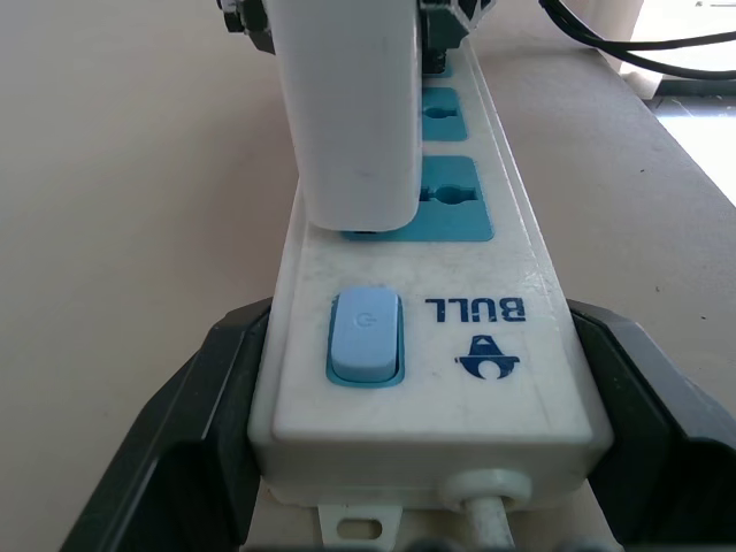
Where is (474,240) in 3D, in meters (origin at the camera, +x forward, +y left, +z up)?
(0.096, -0.023, 0.008)

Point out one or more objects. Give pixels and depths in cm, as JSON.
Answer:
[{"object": "pale blue rocker switch", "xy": [366, 336], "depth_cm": 7.5}]

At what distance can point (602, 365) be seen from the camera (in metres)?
0.074

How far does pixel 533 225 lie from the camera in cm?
10.0

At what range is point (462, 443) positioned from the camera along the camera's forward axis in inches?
2.65

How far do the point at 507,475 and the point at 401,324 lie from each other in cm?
3.0

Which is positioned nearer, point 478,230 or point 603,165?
point 478,230

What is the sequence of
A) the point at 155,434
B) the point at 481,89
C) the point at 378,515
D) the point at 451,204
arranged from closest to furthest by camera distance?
the point at 155,434, the point at 378,515, the point at 451,204, the point at 481,89

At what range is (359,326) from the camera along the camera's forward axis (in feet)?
0.252

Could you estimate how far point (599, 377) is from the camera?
0.074m

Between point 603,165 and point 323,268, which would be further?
point 603,165

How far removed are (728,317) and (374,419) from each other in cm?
11.1

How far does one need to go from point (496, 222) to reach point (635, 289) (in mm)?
58

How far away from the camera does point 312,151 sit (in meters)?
0.082

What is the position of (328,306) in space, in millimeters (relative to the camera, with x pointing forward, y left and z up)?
(85, 7, -5)

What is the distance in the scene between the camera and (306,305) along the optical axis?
8.5cm

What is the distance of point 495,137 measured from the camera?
0.127 metres

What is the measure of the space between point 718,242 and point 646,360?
103 millimetres
